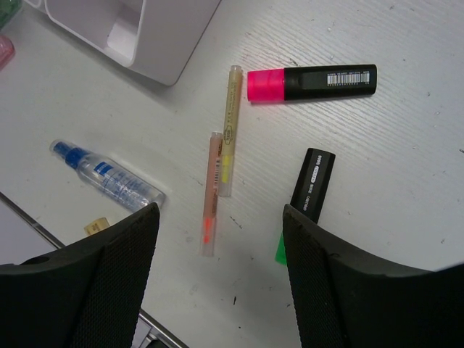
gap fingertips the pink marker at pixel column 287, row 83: 138 mm
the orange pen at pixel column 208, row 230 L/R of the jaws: Left
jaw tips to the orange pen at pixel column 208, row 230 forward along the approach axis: 53 mm
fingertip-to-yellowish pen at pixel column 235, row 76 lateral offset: Right 9 mm
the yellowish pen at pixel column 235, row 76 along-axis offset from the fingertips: 151 mm
